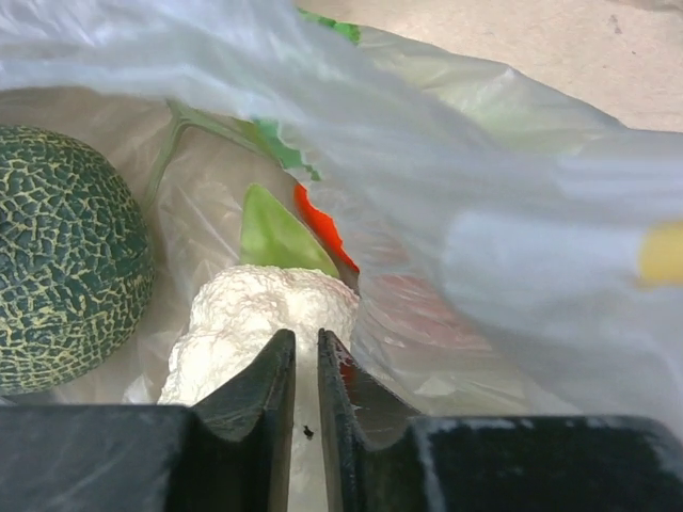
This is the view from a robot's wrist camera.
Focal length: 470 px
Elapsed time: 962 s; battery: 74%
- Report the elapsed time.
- The elapsed time is 962 s.
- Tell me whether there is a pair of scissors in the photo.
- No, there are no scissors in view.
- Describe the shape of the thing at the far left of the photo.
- It is round, like a ball.
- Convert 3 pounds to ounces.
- 3 pounds is 48 ounces.
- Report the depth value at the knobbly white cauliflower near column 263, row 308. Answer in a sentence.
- It's 165 mm away.
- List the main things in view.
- Netted green melon, white cauliflower, plastic bag, black gripper fingers
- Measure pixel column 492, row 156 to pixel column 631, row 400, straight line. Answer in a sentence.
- I get 120 mm.
